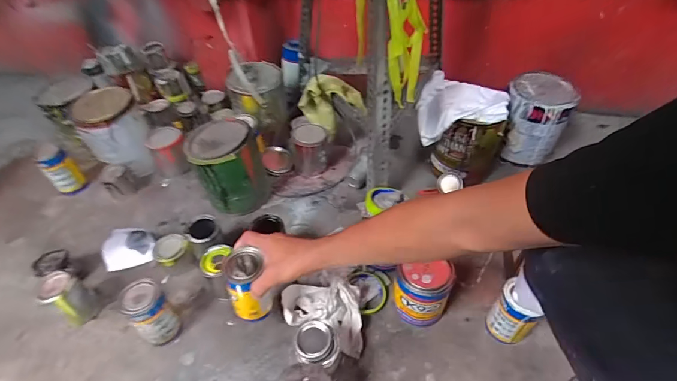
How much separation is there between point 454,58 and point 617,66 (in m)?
0.498

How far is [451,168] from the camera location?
0.975 metres

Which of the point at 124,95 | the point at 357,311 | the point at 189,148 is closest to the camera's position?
the point at 357,311

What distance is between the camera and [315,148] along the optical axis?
3.186 ft

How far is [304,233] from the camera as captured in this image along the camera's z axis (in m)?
0.891

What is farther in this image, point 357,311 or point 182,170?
point 182,170

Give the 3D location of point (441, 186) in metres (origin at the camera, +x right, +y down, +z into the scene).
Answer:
(0.289, -0.013, 0.992)

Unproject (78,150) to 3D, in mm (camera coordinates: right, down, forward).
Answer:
(-849, -130, 1158)

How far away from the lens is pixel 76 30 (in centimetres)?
149.0

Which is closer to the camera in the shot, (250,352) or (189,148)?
(250,352)

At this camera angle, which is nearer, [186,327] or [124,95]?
[186,327]

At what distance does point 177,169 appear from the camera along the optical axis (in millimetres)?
1057

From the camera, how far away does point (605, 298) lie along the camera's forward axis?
38.1cm

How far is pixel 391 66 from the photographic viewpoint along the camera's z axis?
2.307 feet

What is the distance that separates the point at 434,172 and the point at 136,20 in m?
1.257

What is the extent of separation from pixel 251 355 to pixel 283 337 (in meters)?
0.068

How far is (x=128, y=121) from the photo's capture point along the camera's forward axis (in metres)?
0.958

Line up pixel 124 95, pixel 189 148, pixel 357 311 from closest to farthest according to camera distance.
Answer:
pixel 357 311 < pixel 189 148 < pixel 124 95

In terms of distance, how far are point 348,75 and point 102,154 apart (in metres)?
0.756

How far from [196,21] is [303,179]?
0.606 meters

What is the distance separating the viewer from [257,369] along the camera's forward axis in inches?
26.37

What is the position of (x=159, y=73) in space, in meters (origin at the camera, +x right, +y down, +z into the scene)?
(-0.658, -0.428, 1.306)

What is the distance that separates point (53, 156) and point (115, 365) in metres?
0.653
